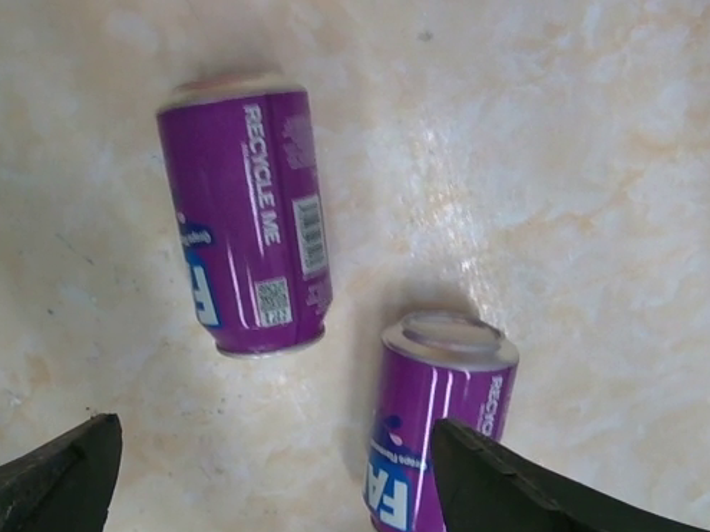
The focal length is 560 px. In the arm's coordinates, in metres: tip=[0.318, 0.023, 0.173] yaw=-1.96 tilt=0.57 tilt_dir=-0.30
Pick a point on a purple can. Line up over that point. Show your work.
Purple can: at (248, 217)
Where the gripper would land: (291, 326)
Offset right in the image ≈ -0.018 m
Offset up in the image ≈ 0.046 m
Image right, in the arm's axes = (cos(yaw), sin(yaw)) = (cos(-1.96), sin(-1.96)) = (-0.379, -0.925)
Image up, in the arm's axes = (-sin(yaw), cos(yaw)) = (0.925, -0.379)
Move = offset right × image right + offset up × image up = -0.018 × (-0.379, -0.925) + 0.046 × (0.925, -0.379) = (0.049, -0.001) m
Goal = tip + move = (0.318, 0.023) + (0.049, -0.001) = (0.367, 0.022) m
Length of the move = √(0.049² + (-0.001)²) = 0.049 m
Lined up before moving (within 0.02 m)? 0.049 ≥ 0.02, so no
